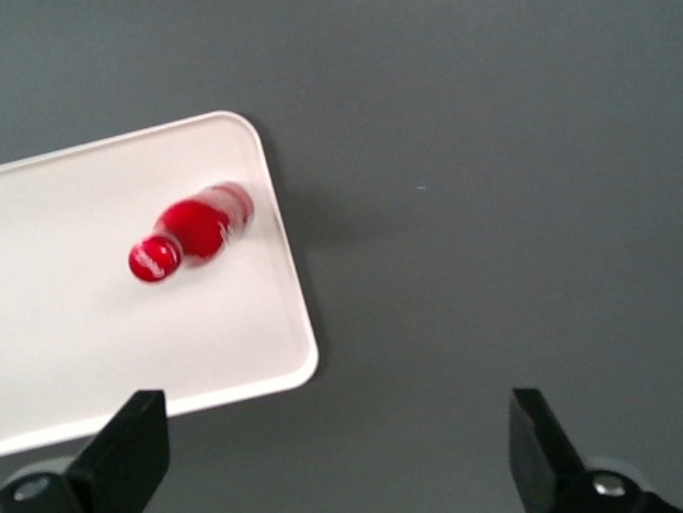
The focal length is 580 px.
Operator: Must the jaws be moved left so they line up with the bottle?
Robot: yes
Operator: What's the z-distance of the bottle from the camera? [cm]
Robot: 40.7 centimeters
